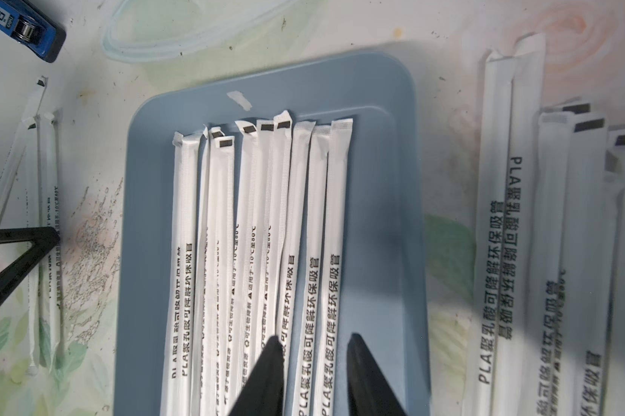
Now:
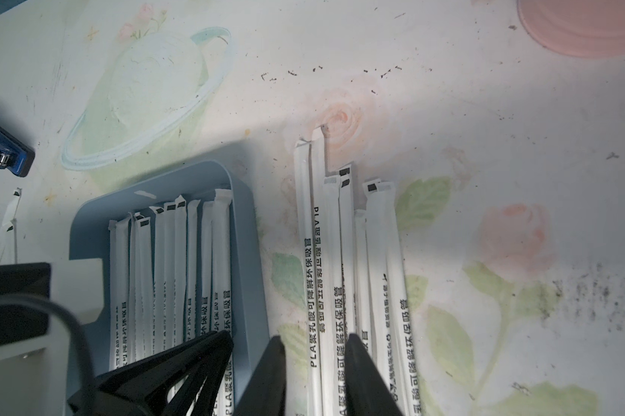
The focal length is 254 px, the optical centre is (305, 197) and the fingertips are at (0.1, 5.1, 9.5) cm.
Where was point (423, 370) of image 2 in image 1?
out of view
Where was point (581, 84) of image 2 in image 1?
out of view
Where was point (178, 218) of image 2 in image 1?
[277, 144]
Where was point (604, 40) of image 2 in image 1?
out of view
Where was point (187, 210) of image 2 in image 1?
[292, 134]
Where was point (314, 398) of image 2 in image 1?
out of view
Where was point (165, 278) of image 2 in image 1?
[254, 222]
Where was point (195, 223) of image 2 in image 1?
[304, 155]
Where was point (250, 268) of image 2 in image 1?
[404, 231]
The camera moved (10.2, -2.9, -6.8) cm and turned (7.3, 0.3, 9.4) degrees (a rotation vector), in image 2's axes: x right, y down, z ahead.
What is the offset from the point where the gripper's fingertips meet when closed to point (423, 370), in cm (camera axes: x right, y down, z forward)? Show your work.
In image 1: out of view, so can't triangulate
Estimated depth ~ 17.4 cm
Right of the camera ~ 8.1 cm
Down from the camera ~ 11.1 cm
From the fingertips = (right, down, depth) - fingertips = (8.1, 11.1, 17.4) - (0.1, 5.1, 9.5) = (8.0, 6.0, 7.9) cm
If I closed now, would that point be between the fingertips? no
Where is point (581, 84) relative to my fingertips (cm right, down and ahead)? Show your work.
In image 1: out of view, so can't triangulate
Estimated depth ~ 17.0 cm
Right of the camera ~ 18.6 cm
Down from the camera ~ -7.1 cm
From the fingertips = (right, down, depth) - fingertips = (18.6, -7.1, 17.0) - (0.1, 5.1, 9.5) = (18.5, -12.2, 7.5) cm
If I closed now, would that point be between the fingertips? no
